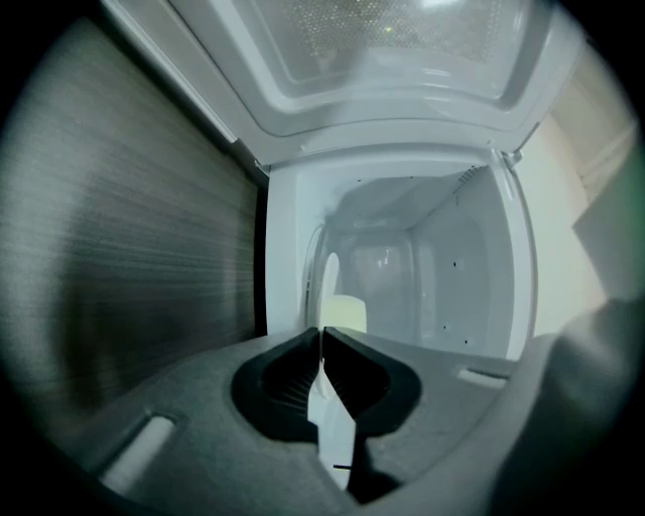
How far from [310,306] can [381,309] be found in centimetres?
30.2

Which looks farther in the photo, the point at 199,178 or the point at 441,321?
the point at 441,321

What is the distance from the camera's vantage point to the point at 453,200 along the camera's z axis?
0.157 meters

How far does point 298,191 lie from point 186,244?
0.092 meters

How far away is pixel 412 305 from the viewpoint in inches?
13.16

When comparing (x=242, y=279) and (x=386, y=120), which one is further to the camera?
(x=242, y=279)

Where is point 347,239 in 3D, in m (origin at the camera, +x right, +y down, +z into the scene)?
(0.060, -0.042, 0.366)

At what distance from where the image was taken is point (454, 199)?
154mm

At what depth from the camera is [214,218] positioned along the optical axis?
91 mm

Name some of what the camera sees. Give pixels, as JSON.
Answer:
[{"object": "white dish", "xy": [330, 434]}]

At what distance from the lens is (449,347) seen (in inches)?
7.30

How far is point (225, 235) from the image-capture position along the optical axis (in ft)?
0.332

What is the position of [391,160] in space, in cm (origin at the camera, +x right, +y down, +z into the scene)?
(5.6, -7.9, 10.6)

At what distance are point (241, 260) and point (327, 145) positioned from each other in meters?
0.113

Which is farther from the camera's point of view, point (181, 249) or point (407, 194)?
point (407, 194)

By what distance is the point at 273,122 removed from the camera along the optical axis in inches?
3.05

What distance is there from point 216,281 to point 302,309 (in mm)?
66

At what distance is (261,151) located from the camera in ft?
0.330
